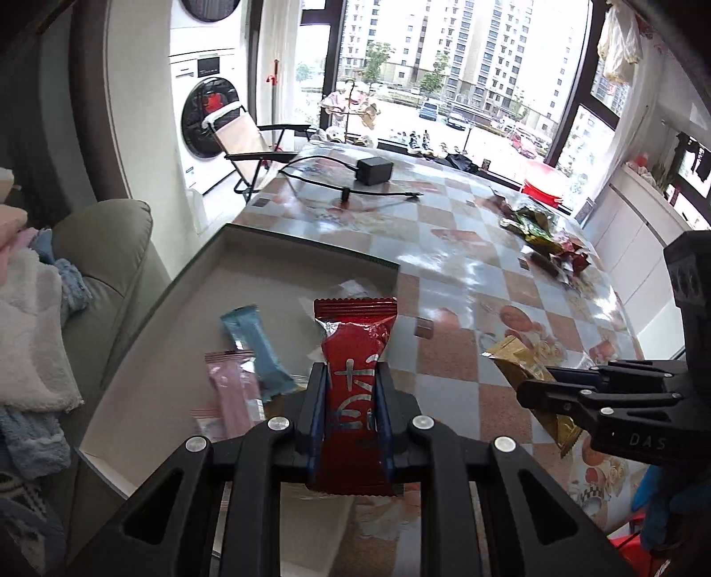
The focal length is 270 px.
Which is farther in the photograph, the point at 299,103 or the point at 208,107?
the point at 299,103

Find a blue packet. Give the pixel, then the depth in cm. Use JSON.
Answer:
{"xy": [253, 342], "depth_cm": 21.5}

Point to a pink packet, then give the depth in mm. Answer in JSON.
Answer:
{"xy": [233, 391], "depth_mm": 172}

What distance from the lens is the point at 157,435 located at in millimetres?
163

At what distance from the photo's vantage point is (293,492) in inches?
5.87

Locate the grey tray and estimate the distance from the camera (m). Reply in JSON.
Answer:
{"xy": [306, 256], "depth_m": 0.294}

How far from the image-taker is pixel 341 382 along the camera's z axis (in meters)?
0.108

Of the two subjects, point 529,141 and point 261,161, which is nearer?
point 261,161

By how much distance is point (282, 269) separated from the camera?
0.296m

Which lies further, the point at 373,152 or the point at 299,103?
the point at 299,103

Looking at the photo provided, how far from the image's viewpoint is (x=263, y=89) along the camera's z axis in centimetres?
148.9

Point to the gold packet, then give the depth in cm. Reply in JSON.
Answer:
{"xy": [518, 361], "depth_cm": 14.9}

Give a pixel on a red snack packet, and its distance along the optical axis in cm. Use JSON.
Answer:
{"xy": [353, 355], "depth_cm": 11.5}

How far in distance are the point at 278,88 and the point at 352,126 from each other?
0.588 m

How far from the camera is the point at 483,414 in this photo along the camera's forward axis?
0.217 m

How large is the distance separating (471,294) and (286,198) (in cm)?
30.7

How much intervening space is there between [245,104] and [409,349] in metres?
2.148

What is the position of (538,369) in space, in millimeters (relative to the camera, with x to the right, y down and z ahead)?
(126, 44, 145)

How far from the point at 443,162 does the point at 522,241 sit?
1328mm

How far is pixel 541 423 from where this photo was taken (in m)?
0.130

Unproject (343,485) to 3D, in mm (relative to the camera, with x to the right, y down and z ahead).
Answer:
(-2, 75, 94)

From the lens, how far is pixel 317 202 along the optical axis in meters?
0.404
